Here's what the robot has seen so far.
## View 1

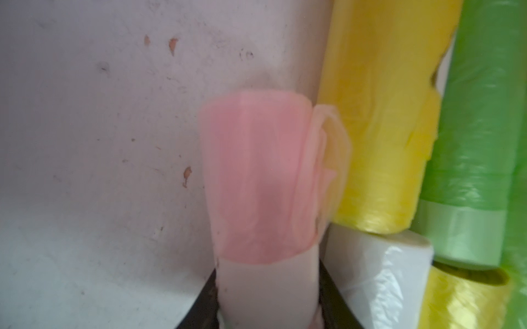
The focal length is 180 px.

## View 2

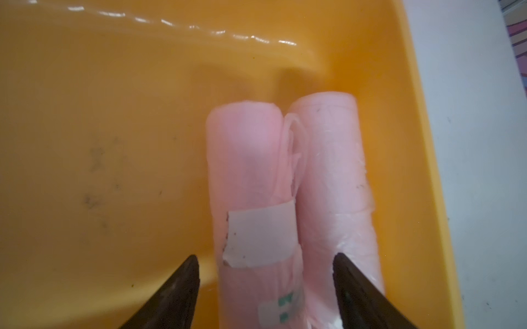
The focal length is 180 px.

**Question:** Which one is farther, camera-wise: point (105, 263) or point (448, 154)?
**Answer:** point (448, 154)

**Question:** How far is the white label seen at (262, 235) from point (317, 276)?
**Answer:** 4.4 cm

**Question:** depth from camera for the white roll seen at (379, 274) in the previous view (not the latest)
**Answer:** 8.0 cm

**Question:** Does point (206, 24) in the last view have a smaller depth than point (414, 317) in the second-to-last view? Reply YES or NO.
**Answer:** NO

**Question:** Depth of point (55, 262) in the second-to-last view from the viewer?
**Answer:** 9.2 cm

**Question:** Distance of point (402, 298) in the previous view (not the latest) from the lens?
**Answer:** 8.1 cm

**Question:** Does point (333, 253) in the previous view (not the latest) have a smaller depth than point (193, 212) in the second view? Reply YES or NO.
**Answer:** YES

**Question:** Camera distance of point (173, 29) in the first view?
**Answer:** 9.2 cm

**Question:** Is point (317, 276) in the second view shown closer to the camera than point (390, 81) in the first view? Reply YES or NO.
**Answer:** NO

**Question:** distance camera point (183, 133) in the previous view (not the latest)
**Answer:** 9.6 cm

